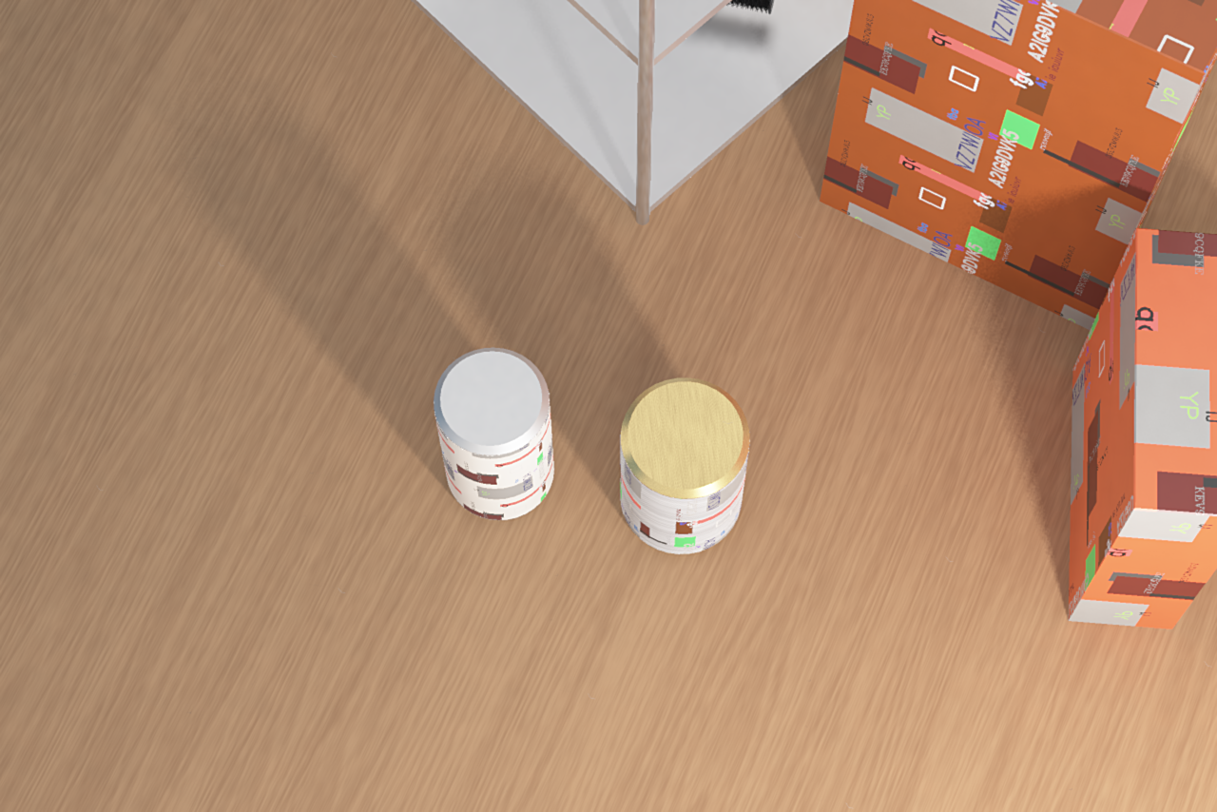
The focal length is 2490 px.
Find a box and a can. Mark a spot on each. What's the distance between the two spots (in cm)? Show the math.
Box: pixel (1147, 437), depth ≈ 132.1 cm
Can: pixel (683, 465), depth ≈ 141.7 cm
Gap across the image ≈ 24.3 cm
Depth gap = 141.7 - 132.1 = 9.6 cm
Straight-line distance = √(gap across the image² + depth gap²) = √(24.3² + 9.6²) = 26.1 cm
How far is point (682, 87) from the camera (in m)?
1.621
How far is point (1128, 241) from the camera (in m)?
1.445
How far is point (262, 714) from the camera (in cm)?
147.7
